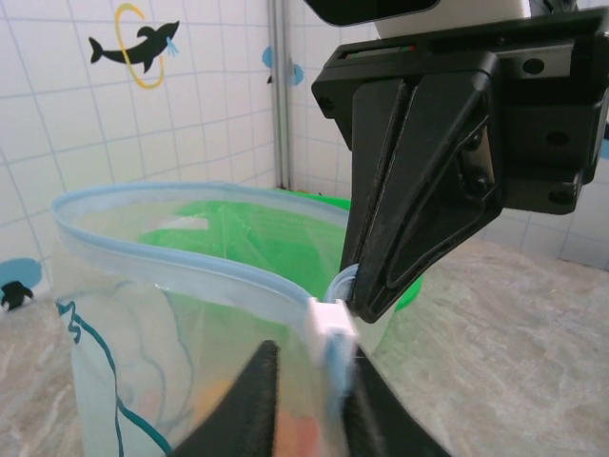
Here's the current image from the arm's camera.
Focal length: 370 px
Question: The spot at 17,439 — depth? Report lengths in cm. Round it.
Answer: 35 cm

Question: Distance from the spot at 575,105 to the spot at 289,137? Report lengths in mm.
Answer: 866 mm

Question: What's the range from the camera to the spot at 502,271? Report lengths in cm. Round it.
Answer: 60 cm

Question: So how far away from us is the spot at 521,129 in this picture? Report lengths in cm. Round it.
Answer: 13 cm

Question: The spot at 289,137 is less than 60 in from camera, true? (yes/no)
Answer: Yes

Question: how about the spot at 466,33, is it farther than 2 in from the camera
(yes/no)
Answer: Yes

